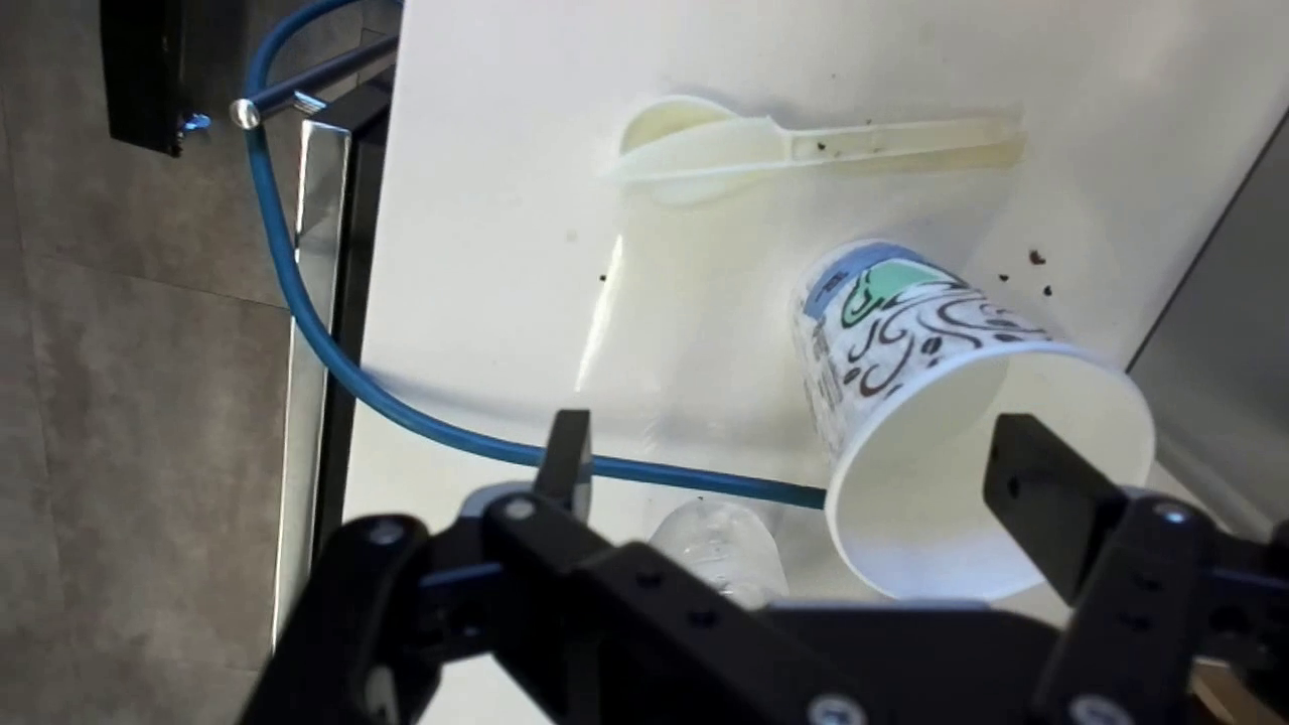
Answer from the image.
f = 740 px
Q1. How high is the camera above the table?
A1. About 0.266 meters

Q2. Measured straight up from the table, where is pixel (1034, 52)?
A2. About 0.000 meters

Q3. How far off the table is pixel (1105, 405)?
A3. About 0.115 meters

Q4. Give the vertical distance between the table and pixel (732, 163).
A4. About 0.016 meters

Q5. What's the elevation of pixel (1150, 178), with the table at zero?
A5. About 0.000 meters

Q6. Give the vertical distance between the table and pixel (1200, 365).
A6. About 0.029 meters

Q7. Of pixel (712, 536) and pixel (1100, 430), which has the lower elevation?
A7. Pixel (712, 536)

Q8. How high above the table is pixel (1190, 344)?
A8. About 0.020 meters

